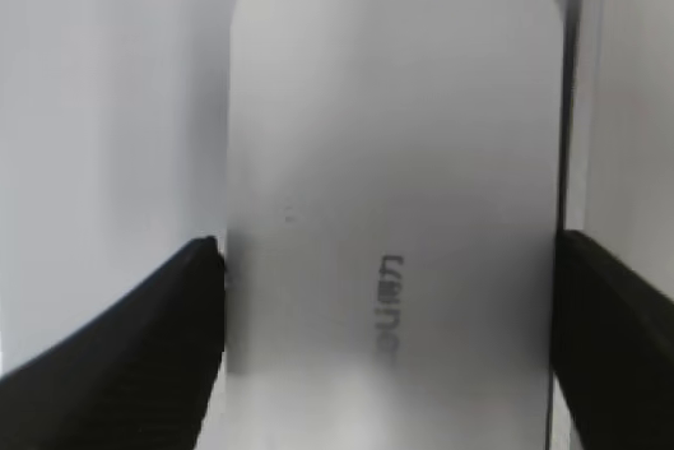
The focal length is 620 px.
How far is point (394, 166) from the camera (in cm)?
10.8
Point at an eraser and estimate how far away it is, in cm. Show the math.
Position in the image: (393, 156)
Endpoints: (229, 209), (554, 215)
Span in pixels = √((554 − 229)² + (215 − 209)²) = 325 px
True span ≈ 5.7 cm
Distance = focal length × true span ÷ span in pixels = 620 × 5.7 ÷ 325 = 10.9 cm
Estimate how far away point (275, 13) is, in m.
0.107
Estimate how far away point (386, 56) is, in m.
0.107
